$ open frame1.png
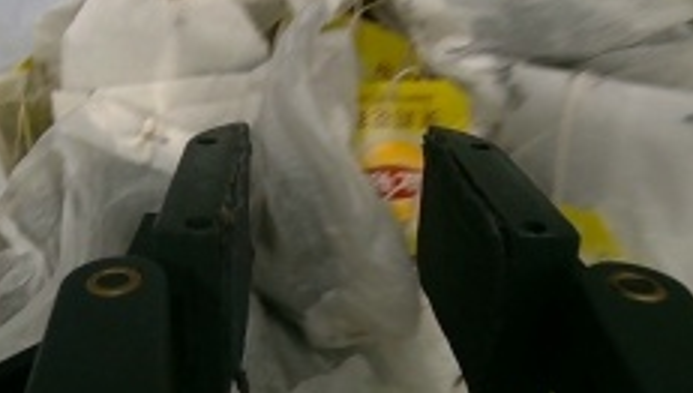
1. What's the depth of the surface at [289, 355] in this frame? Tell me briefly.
Depth: 3.7 inches.
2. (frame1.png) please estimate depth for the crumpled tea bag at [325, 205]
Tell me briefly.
Close to 3.7 inches.
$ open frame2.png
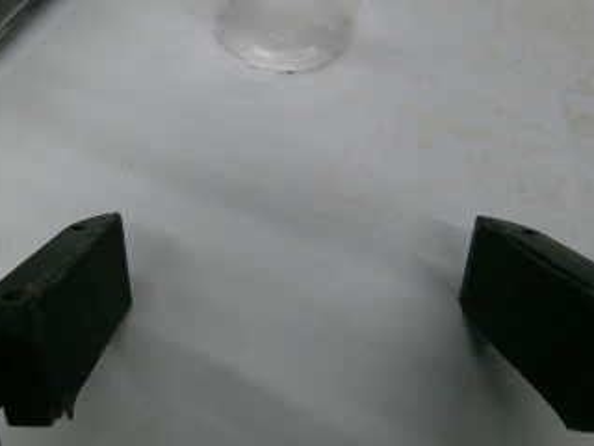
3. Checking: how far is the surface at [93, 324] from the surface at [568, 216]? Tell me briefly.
Around 4.9 inches.
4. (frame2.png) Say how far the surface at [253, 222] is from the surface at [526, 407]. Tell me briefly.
approx 3.1 inches
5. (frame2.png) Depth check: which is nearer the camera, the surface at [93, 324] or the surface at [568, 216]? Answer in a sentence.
The surface at [93, 324] is nearer.
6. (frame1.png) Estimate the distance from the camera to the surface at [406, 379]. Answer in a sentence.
The depth is 3.5 inches.
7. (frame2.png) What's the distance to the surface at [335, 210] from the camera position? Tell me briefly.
Estimated at 4.5 inches.
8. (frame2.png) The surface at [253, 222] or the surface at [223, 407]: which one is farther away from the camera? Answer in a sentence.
The more distant is the surface at [253, 222].
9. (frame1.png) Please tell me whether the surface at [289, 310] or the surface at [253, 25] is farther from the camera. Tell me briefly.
Farther: the surface at [253, 25]
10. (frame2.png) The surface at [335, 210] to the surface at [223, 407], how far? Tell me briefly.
About 2.3 inches.
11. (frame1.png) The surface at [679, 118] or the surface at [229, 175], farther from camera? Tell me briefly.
Probably the surface at [679, 118].
